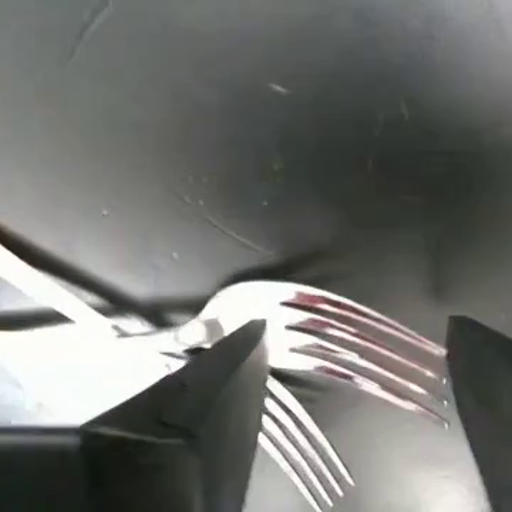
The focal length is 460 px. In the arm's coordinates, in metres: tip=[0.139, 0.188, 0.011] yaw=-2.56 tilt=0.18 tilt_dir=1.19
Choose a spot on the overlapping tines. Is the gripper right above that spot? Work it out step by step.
Overlapping tines: pixel (322, 349)
Spot straight below the gripper: (361, 304)
Gap right in the image ≈ -0.010 m
Gap up in the image ≈ -0.016 m
Image right, in the arm's axes = (cos(yaw), sin(yaw)) = (cos(-2.56), sin(-2.56)) = (-0.836, -0.549)
Image up, in the arm's axes = (-sin(yaw), cos(yaw)) = (0.549, -0.836)
Move = gap right × image right + gap up × image up = -0.010 × (-0.836, -0.549) + (-0.016) × (0.549, -0.836) = (0.000, 0.019) m
Target = tip + move = (0.139, 0.188) + (0.000, 0.019) = (0.139, 0.207) m
Distance to move = √(0.000² + 0.019²) = 0.019 m
Lined up (within 0.02 m)? 0.019 < 0.02, so yes
